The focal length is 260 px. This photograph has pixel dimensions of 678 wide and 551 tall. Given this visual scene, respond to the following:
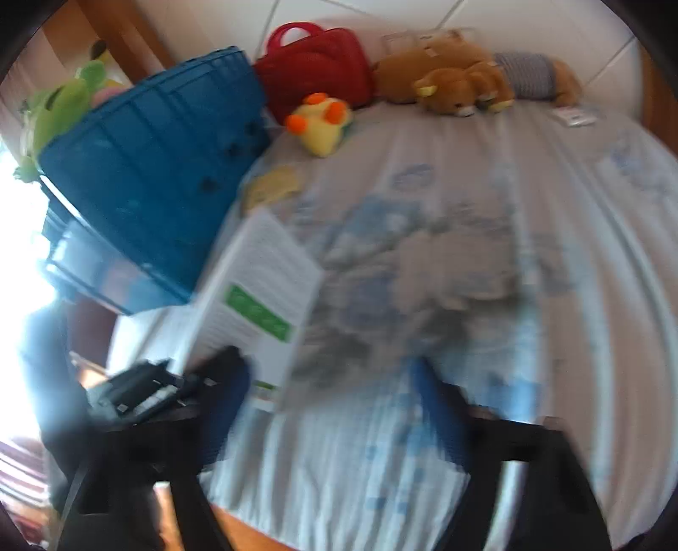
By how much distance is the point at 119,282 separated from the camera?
0.305 meters

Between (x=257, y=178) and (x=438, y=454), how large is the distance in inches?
20.01

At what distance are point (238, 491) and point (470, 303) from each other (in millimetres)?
275

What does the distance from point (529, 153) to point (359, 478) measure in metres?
0.445

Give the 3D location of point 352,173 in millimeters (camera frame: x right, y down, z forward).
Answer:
(29, -179, 379)

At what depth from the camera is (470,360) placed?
0.591 ft

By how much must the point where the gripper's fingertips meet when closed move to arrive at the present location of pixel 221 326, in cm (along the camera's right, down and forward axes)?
(-8.2, -1.0, 4.8)

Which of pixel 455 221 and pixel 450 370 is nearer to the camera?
pixel 450 370

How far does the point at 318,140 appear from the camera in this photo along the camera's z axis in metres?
0.421

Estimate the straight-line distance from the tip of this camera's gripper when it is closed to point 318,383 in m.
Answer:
0.103

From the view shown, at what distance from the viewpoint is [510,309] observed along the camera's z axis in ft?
0.610

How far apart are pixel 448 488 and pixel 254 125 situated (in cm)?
64.0

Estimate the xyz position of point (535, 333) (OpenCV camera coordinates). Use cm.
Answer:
(16.4, 3.6, 16.5)

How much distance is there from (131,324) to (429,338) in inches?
21.31

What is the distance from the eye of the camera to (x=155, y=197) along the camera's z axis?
0.243 m

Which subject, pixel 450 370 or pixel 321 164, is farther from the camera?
pixel 321 164

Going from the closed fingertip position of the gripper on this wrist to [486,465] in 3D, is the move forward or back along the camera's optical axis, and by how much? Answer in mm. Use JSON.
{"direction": "back", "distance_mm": 78}

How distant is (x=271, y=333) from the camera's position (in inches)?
8.68

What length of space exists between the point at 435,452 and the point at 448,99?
51.3cm

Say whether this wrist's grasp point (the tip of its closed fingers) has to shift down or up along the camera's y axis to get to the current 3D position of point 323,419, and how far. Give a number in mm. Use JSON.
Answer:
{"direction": "down", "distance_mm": 72}

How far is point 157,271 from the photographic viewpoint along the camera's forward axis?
27.6 cm

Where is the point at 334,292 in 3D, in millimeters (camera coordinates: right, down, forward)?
(1, 3, 267)

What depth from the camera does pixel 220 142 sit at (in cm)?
35.0

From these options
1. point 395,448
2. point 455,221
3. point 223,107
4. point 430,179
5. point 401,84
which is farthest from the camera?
point 401,84

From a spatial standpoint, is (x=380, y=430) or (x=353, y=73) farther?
(x=353, y=73)

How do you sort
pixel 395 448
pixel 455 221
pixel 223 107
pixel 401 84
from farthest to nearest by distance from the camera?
1. pixel 401 84
2. pixel 223 107
3. pixel 455 221
4. pixel 395 448

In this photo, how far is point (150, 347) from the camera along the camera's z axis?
35.0cm
